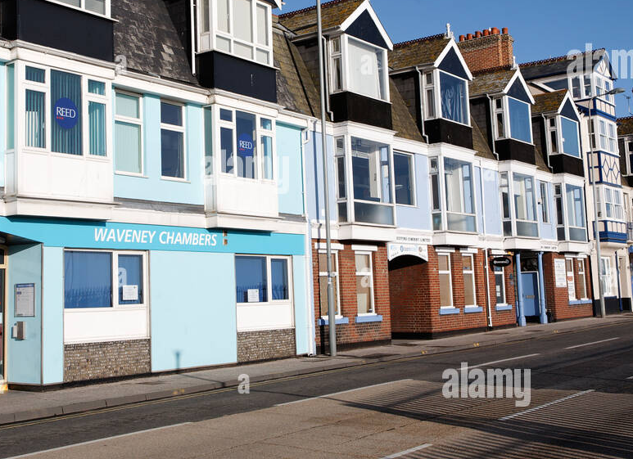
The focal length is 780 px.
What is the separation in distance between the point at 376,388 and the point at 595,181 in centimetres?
3362

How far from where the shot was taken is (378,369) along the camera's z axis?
19.5 meters

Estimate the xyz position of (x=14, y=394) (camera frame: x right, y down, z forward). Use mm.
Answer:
(-6202, 3404, 15647)

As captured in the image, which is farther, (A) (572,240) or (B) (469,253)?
(A) (572,240)

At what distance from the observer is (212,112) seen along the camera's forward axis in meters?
20.6

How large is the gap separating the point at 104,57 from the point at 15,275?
17.6 feet

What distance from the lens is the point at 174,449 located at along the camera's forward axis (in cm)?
967

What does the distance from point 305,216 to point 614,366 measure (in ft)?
31.9

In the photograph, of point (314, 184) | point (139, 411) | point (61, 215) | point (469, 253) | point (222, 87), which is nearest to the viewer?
point (139, 411)

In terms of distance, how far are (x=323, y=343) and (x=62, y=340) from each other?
9.76m

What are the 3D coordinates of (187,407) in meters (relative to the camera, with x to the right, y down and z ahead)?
(-2.31, 3.16, 13.83)

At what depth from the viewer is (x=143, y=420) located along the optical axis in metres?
12.3

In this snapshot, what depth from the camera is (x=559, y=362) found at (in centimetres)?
1937

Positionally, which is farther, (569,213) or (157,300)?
(569,213)

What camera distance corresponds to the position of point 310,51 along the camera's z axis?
26842 millimetres

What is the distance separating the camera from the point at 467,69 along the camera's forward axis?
33094mm

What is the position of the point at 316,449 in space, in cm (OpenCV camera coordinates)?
(-1, 266, 955)

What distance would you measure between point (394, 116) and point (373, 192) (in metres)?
4.16

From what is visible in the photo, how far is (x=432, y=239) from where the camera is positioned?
3008 cm

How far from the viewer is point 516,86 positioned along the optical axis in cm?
3733

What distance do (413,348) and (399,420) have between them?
45.5 ft

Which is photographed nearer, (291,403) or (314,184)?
(291,403)

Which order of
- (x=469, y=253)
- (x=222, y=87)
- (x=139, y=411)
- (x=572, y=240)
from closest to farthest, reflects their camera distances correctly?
(x=139, y=411)
(x=222, y=87)
(x=469, y=253)
(x=572, y=240)
